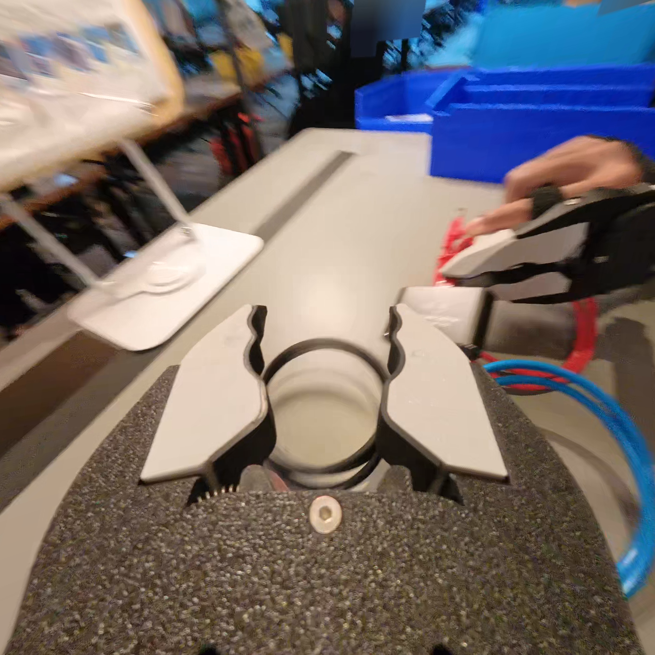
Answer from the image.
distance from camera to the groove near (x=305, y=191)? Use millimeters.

501 millimeters

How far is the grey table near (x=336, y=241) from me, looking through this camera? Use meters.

0.393 meters

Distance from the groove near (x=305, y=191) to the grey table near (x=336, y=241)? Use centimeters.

17.4 centimeters

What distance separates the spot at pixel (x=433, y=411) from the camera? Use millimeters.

74 millimeters

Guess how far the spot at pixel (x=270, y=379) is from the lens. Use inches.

10.1 inches

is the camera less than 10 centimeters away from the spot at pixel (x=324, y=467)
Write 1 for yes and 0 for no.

0

